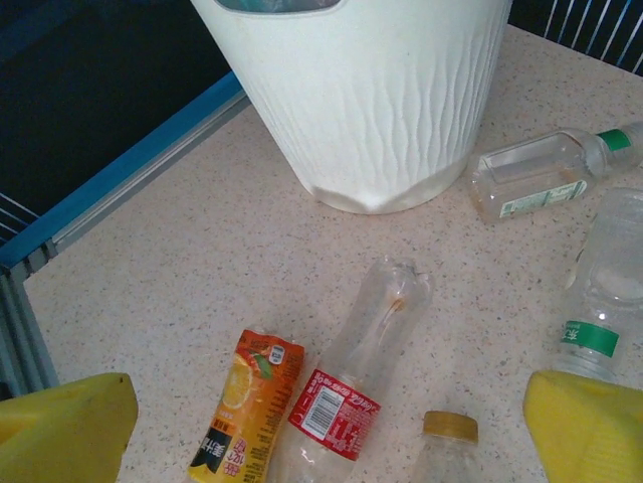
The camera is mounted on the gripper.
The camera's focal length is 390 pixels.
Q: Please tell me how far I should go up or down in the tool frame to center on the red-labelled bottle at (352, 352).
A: 0.171m down
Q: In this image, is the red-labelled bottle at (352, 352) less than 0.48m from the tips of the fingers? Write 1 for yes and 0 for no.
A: 1
